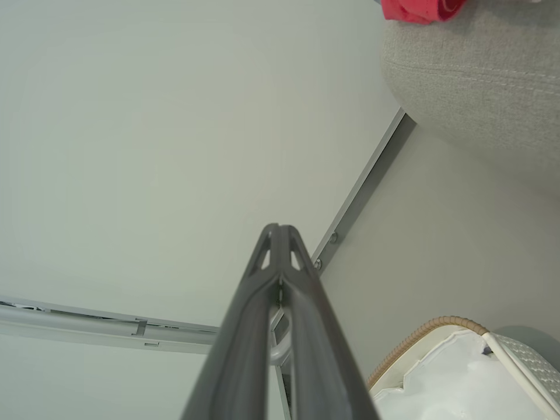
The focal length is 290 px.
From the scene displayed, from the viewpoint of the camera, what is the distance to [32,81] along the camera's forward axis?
0.485 m

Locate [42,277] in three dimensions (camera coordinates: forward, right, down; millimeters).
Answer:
(690, -606, 174)

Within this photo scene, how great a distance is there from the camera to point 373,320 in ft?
2.196

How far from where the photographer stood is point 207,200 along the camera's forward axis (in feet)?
2.260

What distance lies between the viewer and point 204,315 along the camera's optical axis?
886mm

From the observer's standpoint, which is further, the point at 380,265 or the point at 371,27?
the point at 380,265

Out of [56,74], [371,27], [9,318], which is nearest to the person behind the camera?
[56,74]

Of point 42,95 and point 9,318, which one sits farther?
point 9,318

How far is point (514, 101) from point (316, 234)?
63.4 cm

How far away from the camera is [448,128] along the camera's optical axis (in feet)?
0.963

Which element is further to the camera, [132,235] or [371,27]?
[132,235]

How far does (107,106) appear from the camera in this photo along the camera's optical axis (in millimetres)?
538

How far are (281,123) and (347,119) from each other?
154mm

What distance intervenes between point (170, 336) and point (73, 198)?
47.0 centimetres

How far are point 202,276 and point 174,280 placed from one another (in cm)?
7.8

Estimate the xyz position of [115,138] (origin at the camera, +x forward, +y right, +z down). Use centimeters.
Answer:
(57.1, -33.9, -14.7)

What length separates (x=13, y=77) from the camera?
472 mm

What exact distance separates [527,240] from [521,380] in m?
0.246

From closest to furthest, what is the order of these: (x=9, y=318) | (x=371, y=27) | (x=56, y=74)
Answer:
(x=56, y=74) < (x=371, y=27) < (x=9, y=318)

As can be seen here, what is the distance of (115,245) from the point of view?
0.696 m

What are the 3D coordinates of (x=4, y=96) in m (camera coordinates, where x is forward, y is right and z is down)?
(0.483, -0.507, -0.209)

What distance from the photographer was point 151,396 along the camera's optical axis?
2.092ft

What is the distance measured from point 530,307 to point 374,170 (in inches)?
19.33
